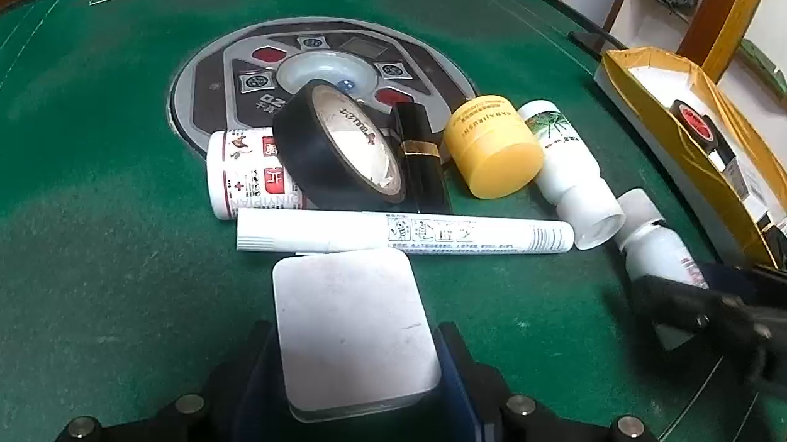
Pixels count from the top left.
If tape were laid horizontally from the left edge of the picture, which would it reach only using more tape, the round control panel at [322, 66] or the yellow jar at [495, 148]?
the yellow jar

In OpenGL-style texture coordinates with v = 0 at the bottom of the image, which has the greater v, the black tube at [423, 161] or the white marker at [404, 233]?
the black tube

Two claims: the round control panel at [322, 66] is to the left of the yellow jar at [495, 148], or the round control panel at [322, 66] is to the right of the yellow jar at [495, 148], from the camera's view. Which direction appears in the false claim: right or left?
right

